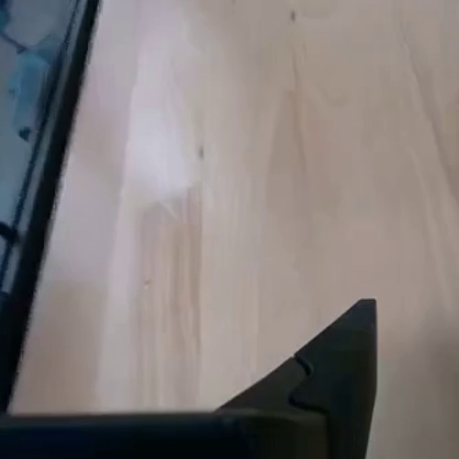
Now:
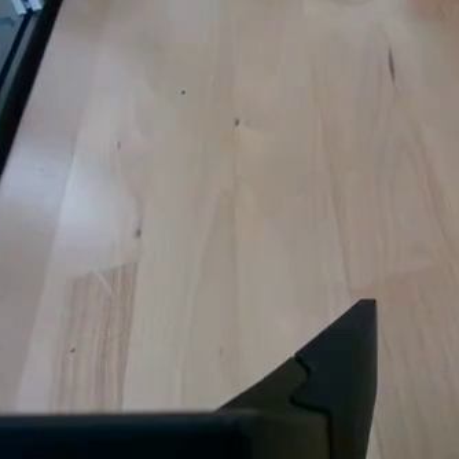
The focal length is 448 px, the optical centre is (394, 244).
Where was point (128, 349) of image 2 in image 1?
[200, 276]
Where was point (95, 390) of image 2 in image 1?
[171, 324]
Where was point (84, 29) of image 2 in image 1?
out of view
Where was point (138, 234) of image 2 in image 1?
[200, 154]
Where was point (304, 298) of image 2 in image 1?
[390, 197]
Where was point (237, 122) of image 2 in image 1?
[293, 16]
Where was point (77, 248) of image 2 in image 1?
[144, 178]
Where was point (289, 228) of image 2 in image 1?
[364, 119]
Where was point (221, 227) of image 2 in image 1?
[287, 131]
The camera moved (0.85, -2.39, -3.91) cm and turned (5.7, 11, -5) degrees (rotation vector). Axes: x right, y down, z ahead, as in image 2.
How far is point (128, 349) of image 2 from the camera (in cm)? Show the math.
In image 1: (200, 276)
Lens distortion: small
Corrected for the turn = (200, 276) rotated by (-5.7, -11, 5) degrees = (80, 304)
Shift in x = 80 - 128 = -48 px
Pixels from centre = 80 - 394 = -314 px
Depth = (focal length × move right - pixels from centre × move ahead) / shift = (448 × 0.85 - (-314) × (-3.91)) / (-48) = (380.8 - 1227.74) / (-48) = -846.94 / (-48) = 17.6 cm
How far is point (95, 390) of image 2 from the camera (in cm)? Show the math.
In image 1: (171, 324)
Lens distortion: small
Corrected for the turn = (171, 324) rotated by (-5.7, -11, 5) degrees = (34, 358)
Shift in x = 34 - 95 = -61 px
Pixels from centre = 34 - 394 = -360 px
Depth = (focal length × move right - pixels from centre × move ahead) / shift = (448 × 0.85 - (-360) × (-3.91)) / (-61) = (380.8 - 1407.6) / (-61) = -1026.8 / (-61) = 16.8 cm
